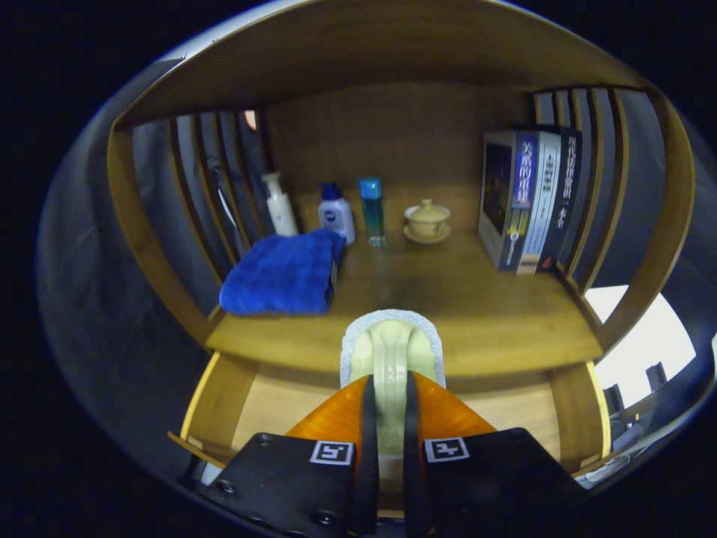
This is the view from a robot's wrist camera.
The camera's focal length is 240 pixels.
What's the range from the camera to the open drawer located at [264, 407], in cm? 30.2 cm
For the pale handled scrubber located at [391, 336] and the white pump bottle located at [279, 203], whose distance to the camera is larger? The white pump bottle
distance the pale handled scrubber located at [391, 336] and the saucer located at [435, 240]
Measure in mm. 319 mm
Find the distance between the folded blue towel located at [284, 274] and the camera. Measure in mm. 328 mm
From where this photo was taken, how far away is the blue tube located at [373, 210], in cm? 44.3 cm
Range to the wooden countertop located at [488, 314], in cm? 26.4 cm
